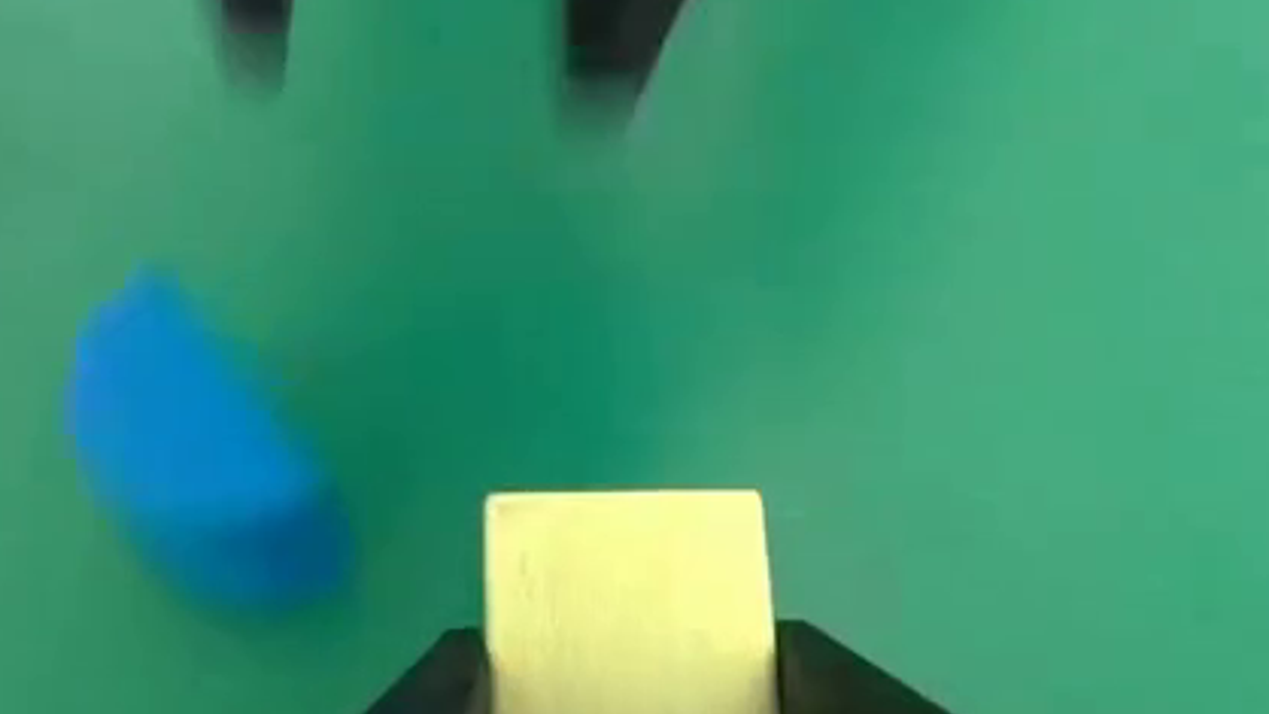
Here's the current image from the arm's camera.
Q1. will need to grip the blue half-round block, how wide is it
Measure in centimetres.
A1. Approx. 2cm.

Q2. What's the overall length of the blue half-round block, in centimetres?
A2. Approx. 5cm.

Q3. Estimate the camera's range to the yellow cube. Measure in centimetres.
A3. Approx. 10cm.

